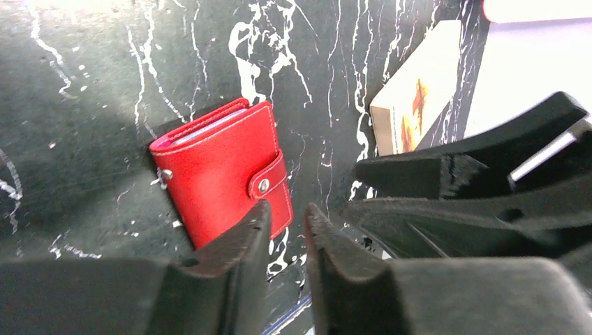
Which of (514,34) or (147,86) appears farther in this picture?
(514,34)

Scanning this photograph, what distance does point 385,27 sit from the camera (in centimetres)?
29.5

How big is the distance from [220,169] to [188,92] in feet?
0.158

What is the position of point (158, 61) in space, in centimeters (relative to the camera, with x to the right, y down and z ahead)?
(-6.9, -5.7, 15.7)

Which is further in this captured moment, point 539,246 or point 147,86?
point 147,86

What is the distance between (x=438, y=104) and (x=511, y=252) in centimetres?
29.9

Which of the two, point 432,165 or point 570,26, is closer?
point 432,165

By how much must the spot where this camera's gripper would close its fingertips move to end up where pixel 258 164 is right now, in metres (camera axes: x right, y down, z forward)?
(-0.019, -0.022, 0.054)

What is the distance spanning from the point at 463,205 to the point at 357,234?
259 millimetres

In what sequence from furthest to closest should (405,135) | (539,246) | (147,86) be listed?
(405,135) > (147,86) > (539,246)

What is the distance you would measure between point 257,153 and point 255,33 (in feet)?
0.254

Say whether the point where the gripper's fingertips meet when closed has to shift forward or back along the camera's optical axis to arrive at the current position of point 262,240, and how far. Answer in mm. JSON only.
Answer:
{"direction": "back", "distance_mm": 48}

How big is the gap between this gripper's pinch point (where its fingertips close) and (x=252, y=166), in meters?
0.060

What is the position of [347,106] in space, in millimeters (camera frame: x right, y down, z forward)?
(54, -61, 290)

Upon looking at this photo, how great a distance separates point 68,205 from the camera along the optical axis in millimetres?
147

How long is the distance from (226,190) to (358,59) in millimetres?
179

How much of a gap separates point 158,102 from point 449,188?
17.9 centimetres

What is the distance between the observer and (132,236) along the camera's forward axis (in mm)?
175

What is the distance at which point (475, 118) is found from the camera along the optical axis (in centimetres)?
60.7

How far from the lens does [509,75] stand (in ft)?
1.766

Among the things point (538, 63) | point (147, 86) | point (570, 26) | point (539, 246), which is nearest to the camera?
point (539, 246)

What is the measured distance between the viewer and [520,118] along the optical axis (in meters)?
0.166

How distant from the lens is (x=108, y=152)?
153 millimetres

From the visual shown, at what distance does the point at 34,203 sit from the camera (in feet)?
0.449

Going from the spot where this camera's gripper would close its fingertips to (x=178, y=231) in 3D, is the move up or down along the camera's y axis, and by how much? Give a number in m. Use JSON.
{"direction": "down", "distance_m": 0.022}

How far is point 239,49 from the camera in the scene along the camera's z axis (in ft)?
0.620

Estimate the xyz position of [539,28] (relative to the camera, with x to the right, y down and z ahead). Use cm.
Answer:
(40.7, -23.3, 48.8)
